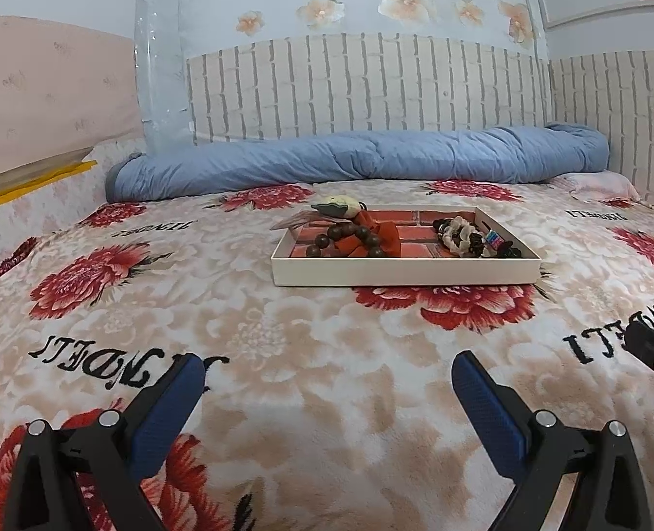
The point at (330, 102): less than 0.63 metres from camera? no
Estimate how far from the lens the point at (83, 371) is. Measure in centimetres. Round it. It's roughly 21 centimetres from the lens.
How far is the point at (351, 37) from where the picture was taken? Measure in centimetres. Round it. Roughly 105 centimetres.
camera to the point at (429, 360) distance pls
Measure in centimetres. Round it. Roughly 23 centimetres from the viewpoint.
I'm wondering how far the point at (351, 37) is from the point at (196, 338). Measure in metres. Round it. Somewhere around 1.36 metres.
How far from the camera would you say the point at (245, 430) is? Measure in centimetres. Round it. About 17 centimetres from the camera.
